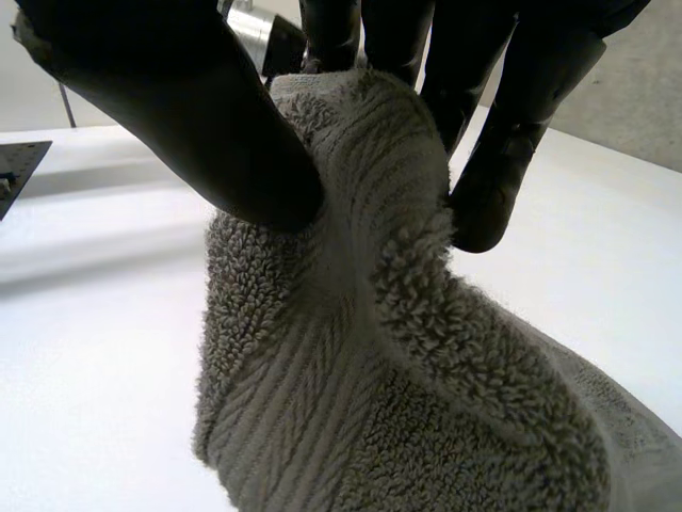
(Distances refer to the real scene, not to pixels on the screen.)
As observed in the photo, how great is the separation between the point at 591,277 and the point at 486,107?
701 mm

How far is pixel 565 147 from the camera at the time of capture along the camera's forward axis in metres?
0.733

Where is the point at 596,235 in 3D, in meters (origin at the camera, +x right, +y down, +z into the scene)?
(0.303, -0.020, 0.488)

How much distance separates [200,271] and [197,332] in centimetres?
8.5

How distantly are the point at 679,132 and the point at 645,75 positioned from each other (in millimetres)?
109

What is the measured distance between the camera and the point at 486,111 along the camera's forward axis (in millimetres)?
968

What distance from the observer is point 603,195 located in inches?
22.45

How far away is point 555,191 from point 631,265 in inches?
6.83

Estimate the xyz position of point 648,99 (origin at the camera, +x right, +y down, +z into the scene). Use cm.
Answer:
(49.7, -24.4, 66.4)

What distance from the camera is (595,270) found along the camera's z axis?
0.434 meters

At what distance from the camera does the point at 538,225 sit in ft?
1.665

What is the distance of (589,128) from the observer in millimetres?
767

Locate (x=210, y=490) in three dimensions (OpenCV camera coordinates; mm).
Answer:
(-74, 138, 242)

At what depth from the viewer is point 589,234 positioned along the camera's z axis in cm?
48.9

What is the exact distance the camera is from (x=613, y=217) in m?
0.519

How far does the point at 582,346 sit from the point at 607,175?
1.288 feet

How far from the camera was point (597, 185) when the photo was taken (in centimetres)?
59.8
